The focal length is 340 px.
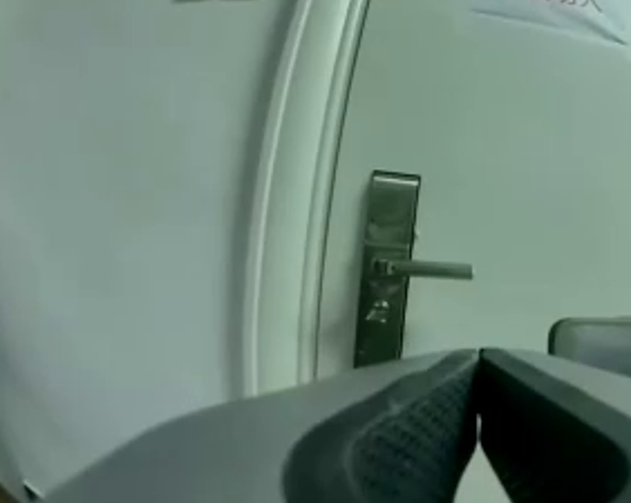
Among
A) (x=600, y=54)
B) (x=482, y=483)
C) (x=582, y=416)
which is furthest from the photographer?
(x=482, y=483)

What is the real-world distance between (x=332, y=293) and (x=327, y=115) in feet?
0.870

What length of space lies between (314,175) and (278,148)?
0.066m

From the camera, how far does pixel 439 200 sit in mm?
452

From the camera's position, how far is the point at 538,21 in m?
0.364

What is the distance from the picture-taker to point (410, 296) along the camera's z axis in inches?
18.93

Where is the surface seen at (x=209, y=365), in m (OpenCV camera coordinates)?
(-0.183, 0.189, 0.611)

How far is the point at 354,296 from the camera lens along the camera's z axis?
1.671ft

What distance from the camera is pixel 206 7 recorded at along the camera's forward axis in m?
0.570

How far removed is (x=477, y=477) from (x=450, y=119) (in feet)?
1.903

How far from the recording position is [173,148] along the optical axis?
602mm

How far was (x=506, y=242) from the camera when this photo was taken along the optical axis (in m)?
0.425

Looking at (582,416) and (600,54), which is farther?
(600,54)

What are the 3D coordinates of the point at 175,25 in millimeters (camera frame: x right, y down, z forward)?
(-298, -397, 595)

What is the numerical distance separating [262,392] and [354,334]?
0.177 meters

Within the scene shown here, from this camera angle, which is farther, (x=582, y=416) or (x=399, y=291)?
(x=399, y=291)

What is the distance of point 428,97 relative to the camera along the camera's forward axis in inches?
17.42

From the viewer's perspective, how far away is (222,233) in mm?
576

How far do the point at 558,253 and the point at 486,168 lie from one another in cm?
16.8

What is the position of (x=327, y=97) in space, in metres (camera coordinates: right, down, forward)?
(0.006, -0.230, 0.496)

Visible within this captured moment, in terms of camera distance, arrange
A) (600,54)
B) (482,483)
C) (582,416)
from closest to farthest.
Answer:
(582,416)
(600,54)
(482,483)

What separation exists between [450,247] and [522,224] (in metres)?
0.110

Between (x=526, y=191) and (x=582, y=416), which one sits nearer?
(x=582, y=416)
